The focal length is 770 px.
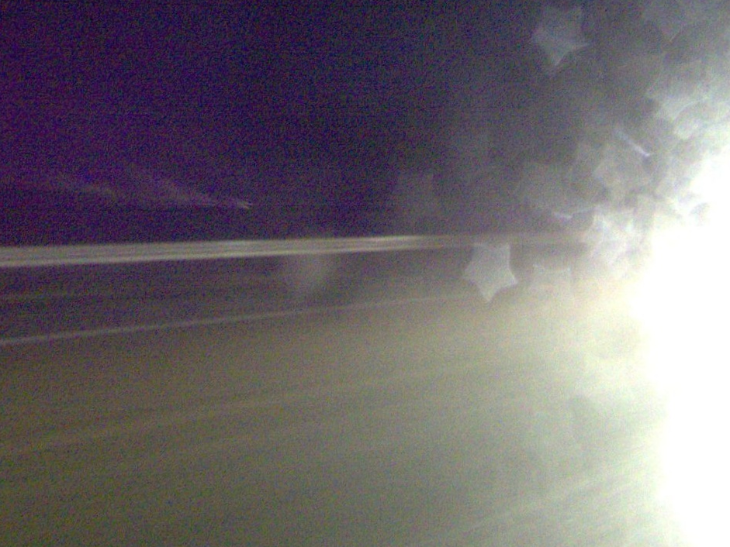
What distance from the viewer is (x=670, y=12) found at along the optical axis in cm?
256

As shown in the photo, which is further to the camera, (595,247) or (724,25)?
(595,247)

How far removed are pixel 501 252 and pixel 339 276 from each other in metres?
5.59

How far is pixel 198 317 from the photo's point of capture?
9988 millimetres

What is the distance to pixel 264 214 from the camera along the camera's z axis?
2250 cm

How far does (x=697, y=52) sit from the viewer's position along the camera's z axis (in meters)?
2.55

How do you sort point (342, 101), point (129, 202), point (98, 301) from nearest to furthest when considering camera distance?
point (98, 301)
point (129, 202)
point (342, 101)

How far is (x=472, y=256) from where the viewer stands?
2112cm

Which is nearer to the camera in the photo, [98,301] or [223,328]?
[223,328]

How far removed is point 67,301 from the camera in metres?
12.1

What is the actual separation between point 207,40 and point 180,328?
1350 centimetres

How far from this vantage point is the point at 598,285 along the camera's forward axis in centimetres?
1359

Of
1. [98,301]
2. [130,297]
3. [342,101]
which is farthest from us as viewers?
[342,101]

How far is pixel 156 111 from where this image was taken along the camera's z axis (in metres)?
20.7

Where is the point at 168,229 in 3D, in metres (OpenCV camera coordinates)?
(-4.92, -1.09, 19.71)

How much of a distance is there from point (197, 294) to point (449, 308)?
488 cm

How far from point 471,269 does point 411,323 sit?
25.2ft

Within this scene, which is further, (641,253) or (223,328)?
(641,253)

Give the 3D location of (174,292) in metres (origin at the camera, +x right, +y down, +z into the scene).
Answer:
(-3.15, 0.29, 13.10)

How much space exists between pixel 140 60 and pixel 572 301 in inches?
577

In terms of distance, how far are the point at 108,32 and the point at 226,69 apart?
9467 millimetres

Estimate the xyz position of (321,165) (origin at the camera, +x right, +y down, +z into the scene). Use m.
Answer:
(-1.35, -3.32, 24.34)

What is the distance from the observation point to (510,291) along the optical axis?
12669mm
